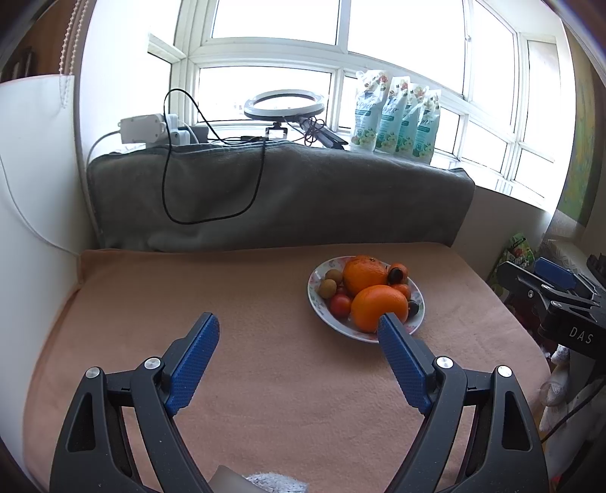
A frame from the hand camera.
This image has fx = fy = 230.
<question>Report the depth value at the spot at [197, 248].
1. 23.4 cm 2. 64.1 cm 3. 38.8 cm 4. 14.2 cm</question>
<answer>3.</answer>
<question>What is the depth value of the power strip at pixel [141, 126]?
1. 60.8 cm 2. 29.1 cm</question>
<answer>2.</answer>
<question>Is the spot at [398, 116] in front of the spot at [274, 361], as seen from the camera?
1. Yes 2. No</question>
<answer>2.</answer>
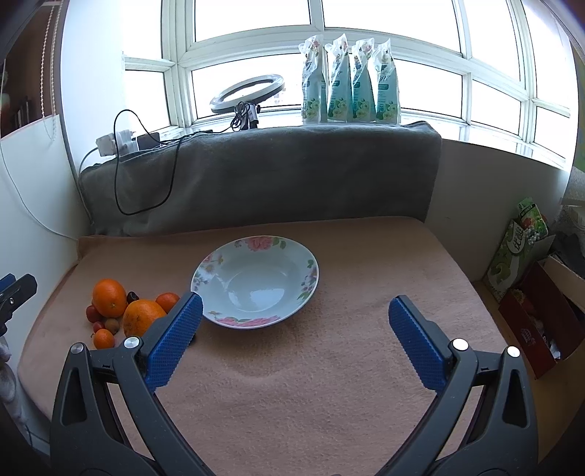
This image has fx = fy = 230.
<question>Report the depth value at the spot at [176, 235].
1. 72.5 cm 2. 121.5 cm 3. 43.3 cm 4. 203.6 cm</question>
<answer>3.</answer>
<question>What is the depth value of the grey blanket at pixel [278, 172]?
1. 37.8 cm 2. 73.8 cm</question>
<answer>1.</answer>
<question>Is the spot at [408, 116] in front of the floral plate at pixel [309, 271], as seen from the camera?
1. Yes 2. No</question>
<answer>2.</answer>
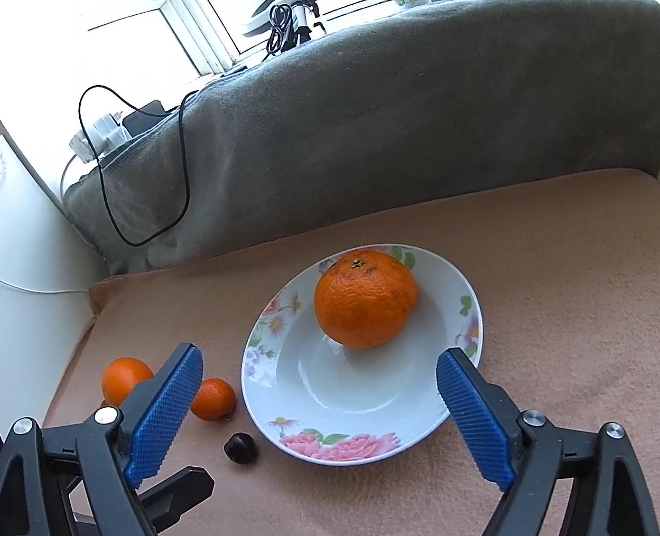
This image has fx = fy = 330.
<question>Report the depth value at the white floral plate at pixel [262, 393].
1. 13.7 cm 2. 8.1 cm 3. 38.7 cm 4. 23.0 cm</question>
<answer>4.</answer>
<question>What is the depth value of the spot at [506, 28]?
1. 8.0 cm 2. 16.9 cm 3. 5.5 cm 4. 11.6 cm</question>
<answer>2.</answer>
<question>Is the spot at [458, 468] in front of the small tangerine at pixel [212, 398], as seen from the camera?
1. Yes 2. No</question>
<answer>1.</answer>
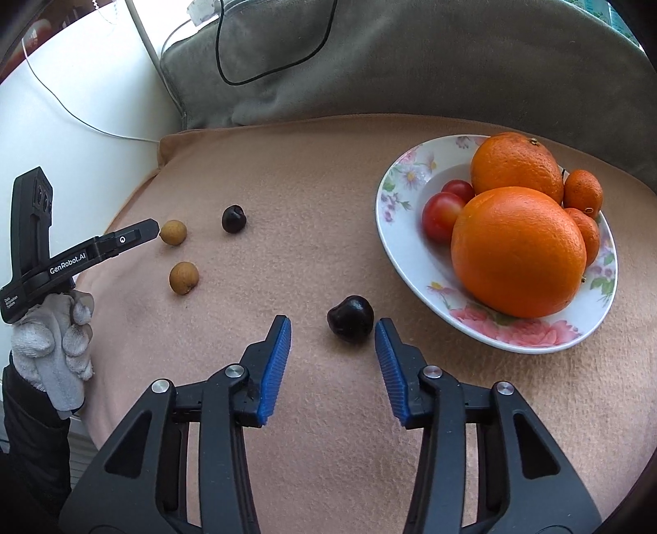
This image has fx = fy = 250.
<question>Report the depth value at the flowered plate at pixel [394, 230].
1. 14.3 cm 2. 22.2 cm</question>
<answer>1.</answer>
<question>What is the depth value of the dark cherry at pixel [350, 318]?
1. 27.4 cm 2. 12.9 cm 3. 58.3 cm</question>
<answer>2.</answer>
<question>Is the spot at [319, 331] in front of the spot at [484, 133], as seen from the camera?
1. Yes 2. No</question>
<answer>1.</answer>
